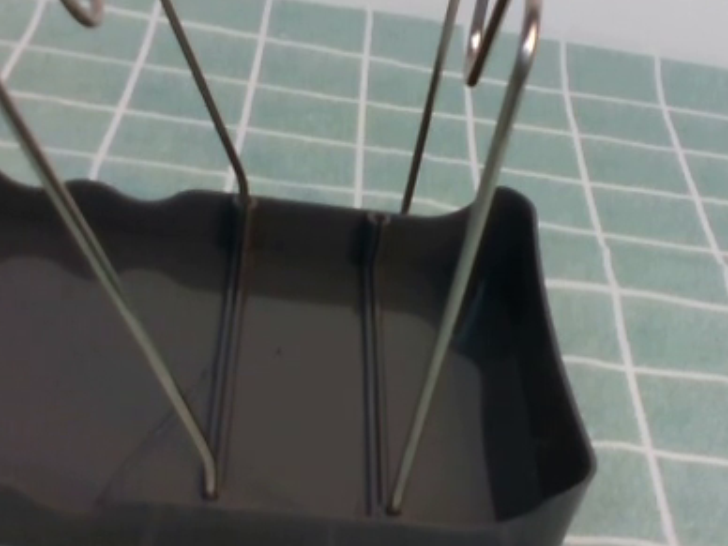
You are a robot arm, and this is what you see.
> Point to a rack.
column 47, row 374
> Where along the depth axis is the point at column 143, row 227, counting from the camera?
41cm, roughly.
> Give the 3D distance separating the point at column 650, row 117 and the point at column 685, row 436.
Best guess: 22cm.
